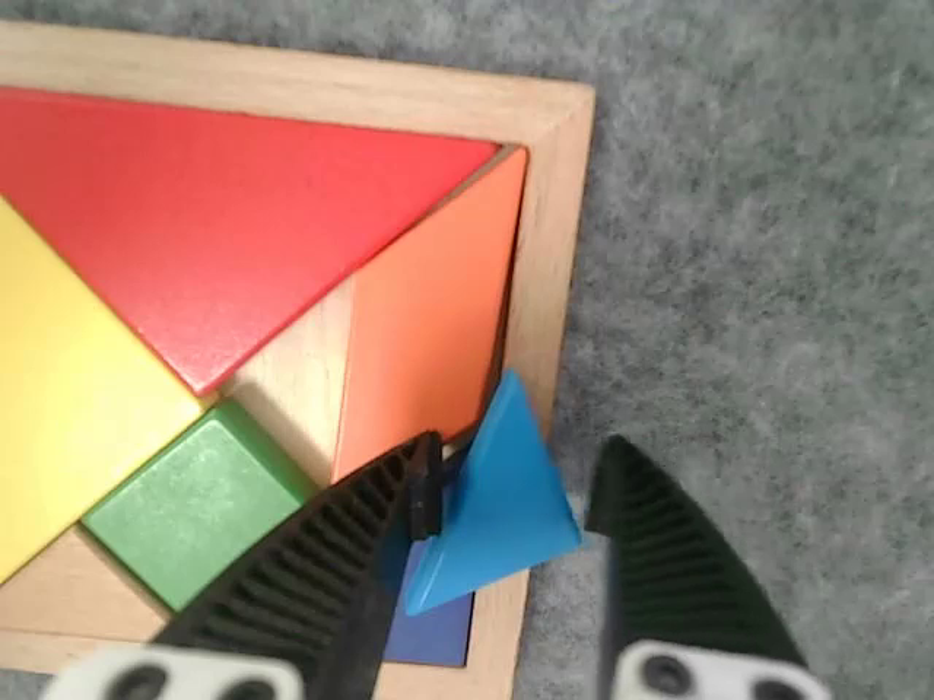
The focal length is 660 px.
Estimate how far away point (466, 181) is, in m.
0.11
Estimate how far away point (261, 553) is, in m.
0.09
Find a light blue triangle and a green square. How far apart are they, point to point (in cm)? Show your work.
Light blue triangle: pixel (504, 498), depth ≈ 11.1 cm
Green square: pixel (197, 516), depth ≈ 12.3 cm
Difference across the image ≈ 5.7 cm
Depth difference = 12.3 − 11.1 = 1.2 cm
Straight-line distance = √(difference across the image² + depth difference²) = √(5.7² + 1.2²) = 5.8 cm
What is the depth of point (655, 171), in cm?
11.6
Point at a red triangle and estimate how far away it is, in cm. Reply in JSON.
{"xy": [250, 219], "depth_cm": 11.1}
